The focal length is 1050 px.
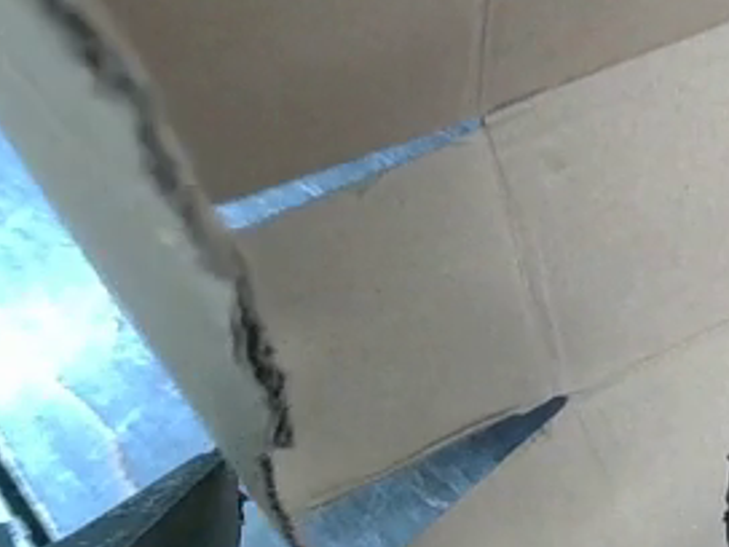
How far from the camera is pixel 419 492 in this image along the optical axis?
21.5 centimetres

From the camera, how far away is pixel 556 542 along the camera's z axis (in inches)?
8.43

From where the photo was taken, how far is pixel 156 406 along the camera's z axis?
0.215m

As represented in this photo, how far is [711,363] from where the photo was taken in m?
0.221

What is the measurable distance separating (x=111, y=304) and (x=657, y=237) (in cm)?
11.5

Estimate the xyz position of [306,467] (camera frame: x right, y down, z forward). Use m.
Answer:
(-0.011, 0.039, 0.211)

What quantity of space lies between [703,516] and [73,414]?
133mm

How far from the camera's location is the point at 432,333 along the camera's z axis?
0.716 ft

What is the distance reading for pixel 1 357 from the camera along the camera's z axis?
0.216 meters

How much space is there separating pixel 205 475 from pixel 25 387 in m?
0.093

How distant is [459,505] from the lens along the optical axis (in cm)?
21.5

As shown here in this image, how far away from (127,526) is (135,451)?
0.101 meters

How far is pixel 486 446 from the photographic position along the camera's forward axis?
8.59 inches

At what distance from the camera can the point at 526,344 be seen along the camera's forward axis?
220 mm

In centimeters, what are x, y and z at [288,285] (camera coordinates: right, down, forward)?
(-1.5, 0.3, 21.5)

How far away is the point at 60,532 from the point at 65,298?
1.83 inches

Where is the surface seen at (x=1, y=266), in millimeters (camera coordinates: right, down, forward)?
(-72, -1, 220)
